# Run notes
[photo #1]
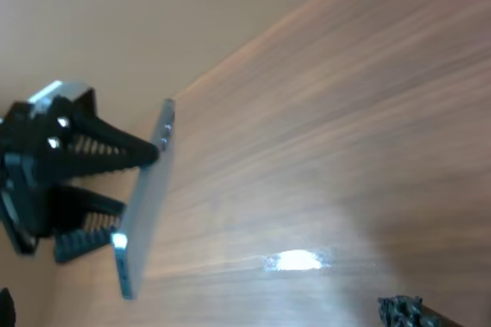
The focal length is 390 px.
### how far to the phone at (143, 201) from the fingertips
about 15.5 centimetres

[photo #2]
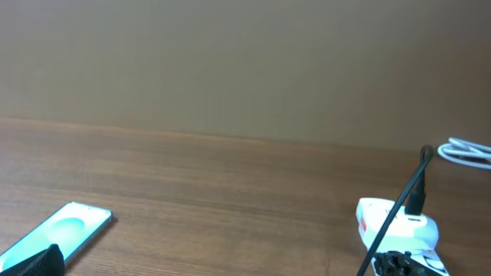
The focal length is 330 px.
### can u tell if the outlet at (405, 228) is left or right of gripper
right

